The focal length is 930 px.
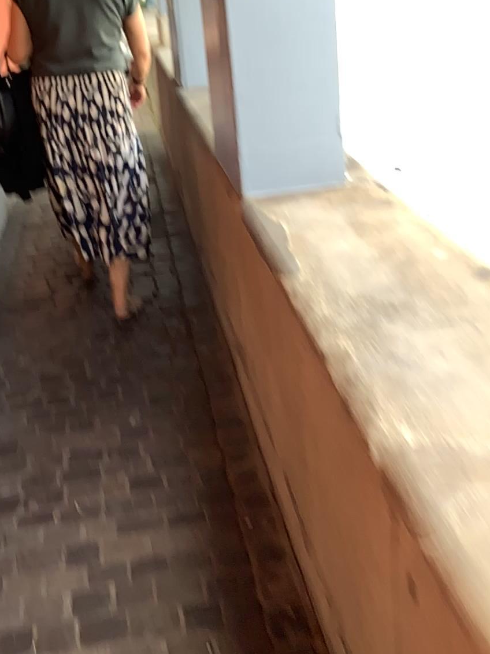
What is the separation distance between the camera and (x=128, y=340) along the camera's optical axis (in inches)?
139

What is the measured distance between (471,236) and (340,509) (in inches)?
29.1

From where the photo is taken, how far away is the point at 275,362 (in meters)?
2.20

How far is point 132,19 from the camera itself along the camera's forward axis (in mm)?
3464

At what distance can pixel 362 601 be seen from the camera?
1.57 metres

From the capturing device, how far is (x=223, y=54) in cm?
232

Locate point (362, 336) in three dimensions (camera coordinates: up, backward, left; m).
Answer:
(-0.02, -1.61, -0.20)

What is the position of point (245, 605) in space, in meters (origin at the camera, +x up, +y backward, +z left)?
(-0.61, -2.10, 0.00)

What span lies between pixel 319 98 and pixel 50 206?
1.62 meters

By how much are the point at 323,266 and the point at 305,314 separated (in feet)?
0.70

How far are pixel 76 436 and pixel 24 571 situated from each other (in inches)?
25.7

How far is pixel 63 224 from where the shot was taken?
3666mm

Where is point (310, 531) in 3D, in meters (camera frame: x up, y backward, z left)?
(-0.41, -1.91, -0.13)

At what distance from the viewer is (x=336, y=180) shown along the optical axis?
2508 millimetres

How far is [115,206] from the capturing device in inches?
140

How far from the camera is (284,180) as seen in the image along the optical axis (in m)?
2.46
